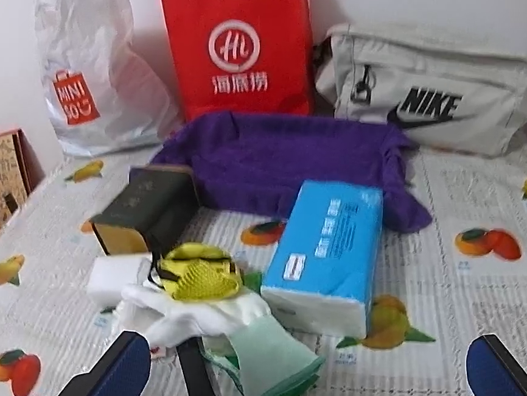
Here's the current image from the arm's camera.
Width-wise, the blue plastic-wrapped tissue pack comes in at 88mm.
The estimated depth of the pale green folded cloth from the camera is 269mm.
